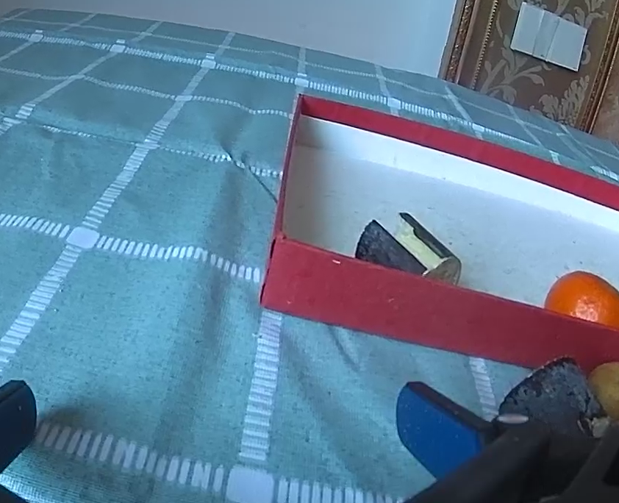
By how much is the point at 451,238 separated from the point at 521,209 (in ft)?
0.32

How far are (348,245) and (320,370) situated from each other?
0.287 ft

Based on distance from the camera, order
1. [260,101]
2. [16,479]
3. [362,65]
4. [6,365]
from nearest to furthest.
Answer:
[16,479] < [6,365] < [260,101] < [362,65]

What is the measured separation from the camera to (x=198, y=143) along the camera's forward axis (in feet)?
1.09

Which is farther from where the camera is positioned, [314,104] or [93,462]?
[314,104]

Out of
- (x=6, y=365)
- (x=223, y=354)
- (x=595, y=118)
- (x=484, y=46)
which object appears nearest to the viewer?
(x=6, y=365)

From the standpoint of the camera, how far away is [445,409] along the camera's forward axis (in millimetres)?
126

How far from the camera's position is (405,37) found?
2.889ft

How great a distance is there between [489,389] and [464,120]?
0.39m

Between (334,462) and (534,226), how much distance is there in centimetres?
25.3

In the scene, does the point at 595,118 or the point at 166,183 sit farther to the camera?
the point at 595,118

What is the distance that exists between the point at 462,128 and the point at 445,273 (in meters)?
0.33

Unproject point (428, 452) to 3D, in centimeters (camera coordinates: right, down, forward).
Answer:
(3.1, 5.0, 12.9)

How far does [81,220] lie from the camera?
0.24m

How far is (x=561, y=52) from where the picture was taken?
2.986ft

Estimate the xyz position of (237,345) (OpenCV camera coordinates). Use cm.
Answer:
(-2.6, 3.5, 19.8)

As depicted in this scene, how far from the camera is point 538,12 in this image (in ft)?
2.80

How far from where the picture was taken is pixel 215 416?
0.552 ft

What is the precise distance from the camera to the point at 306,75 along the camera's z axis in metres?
0.55

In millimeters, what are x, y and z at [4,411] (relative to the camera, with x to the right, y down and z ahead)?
(-68, 37, 106)

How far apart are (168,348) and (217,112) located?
0.25 metres

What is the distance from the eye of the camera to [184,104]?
0.39m

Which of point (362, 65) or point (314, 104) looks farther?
point (362, 65)
